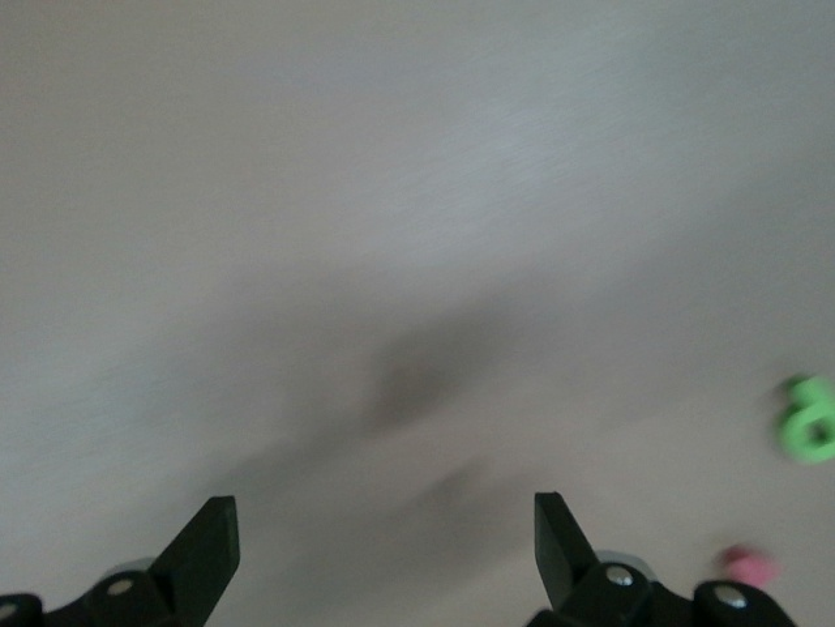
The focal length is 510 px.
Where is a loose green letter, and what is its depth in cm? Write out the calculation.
Pixel: (812, 417)
Opposite edges: (804, 375), (804, 463)
Apparent span = 463 - 375 = 88 px
True span ≈ 3.8 cm
Depth = focal length · true span / apparent span = 510 · 3.8 / 88 = 22.0 cm
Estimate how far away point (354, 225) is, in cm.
19.6
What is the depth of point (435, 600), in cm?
22.1
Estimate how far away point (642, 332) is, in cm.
20.6
